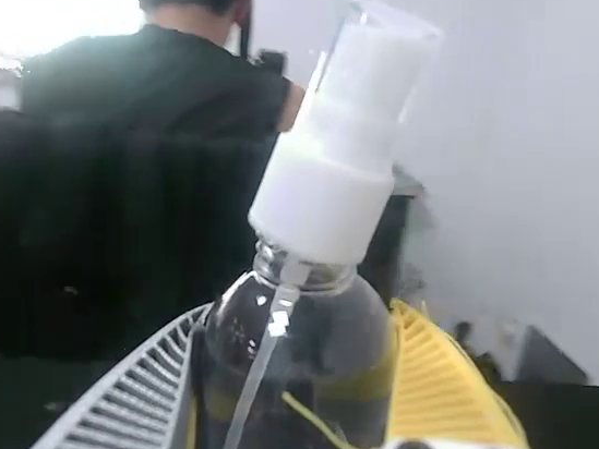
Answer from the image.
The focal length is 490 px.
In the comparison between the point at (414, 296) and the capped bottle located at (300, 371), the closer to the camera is the capped bottle located at (300, 371).
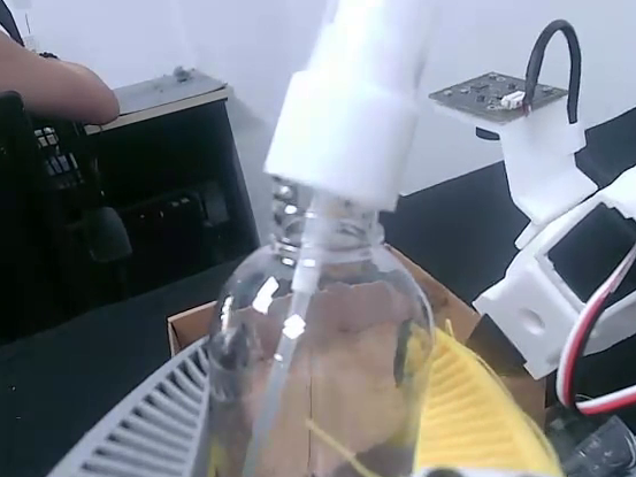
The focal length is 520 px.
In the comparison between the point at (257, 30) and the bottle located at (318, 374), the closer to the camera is the bottle located at (318, 374).
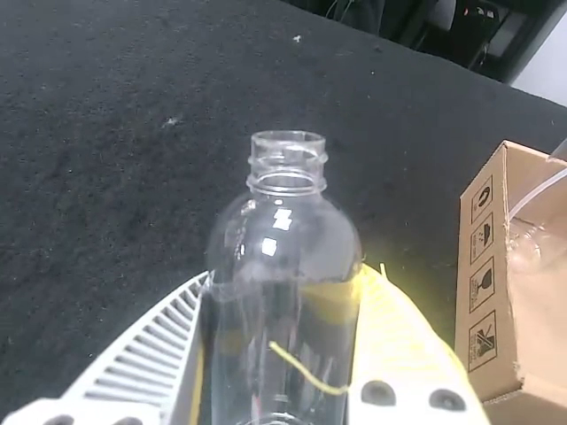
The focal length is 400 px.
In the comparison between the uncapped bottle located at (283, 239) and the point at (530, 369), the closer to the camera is the uncapped bottle located at (283, 239).
